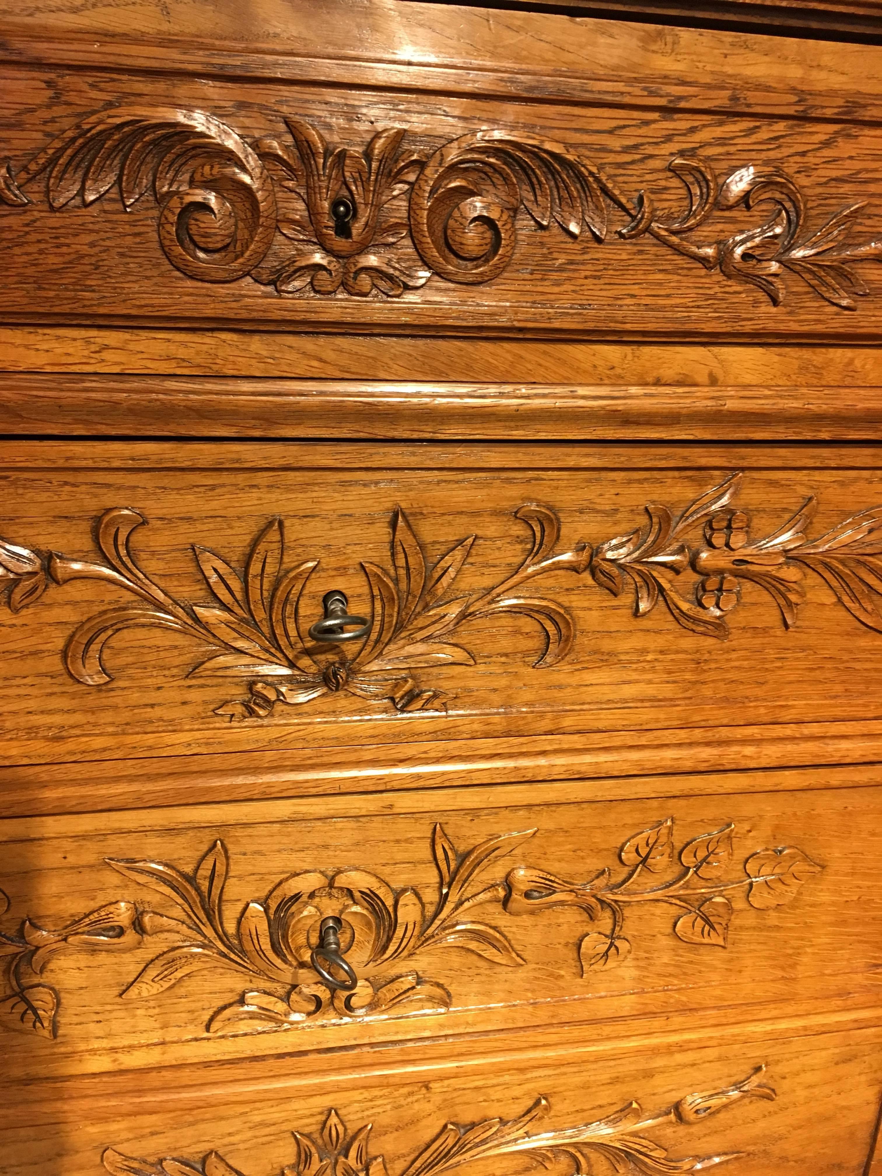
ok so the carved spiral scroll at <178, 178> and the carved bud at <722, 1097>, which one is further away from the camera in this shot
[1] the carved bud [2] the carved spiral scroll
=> 1
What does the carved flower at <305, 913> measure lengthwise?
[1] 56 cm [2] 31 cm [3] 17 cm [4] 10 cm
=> 4
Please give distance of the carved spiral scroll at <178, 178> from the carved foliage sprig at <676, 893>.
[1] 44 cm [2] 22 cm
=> 1
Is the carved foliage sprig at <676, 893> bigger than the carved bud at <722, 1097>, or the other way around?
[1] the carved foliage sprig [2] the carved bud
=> 1
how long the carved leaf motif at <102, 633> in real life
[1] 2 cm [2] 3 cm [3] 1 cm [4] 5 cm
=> 4
